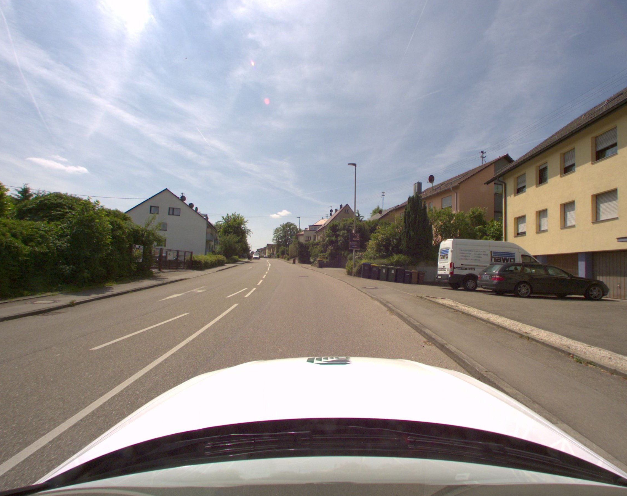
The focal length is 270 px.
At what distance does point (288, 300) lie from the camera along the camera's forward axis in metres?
9.91

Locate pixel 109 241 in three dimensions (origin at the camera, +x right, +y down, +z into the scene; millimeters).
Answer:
(-10020, -291, 13654)

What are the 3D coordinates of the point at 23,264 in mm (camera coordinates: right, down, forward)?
(-10818, 637, 10510)

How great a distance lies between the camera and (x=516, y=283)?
10.8m

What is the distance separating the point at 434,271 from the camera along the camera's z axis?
18.8 m

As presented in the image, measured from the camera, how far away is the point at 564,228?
13.6m

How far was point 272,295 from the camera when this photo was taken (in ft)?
37.4

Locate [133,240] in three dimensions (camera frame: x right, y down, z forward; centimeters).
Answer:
(-1097, -42, 1688)

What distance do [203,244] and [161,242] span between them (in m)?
29.7

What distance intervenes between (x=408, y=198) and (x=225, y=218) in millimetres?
41055

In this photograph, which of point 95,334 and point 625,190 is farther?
point 625,190

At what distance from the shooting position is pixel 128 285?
46.7 ft

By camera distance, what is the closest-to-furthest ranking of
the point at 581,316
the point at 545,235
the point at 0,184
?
the point at 581,316, the point at 545,235, the point at 0,184

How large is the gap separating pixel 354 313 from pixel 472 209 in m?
23.1

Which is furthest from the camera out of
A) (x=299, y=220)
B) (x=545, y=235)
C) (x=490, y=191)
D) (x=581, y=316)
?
(x=299, y=220)

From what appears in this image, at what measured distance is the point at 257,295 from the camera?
1142 cm

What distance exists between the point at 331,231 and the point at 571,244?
23944 millimetres

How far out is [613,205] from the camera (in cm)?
1132

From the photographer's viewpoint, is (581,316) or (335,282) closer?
(581,316)

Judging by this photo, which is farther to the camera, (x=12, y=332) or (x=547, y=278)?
(x=547, y=278)

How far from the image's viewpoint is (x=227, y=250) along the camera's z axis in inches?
1722

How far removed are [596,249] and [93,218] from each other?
23430 mm

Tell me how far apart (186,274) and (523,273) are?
2159 cm
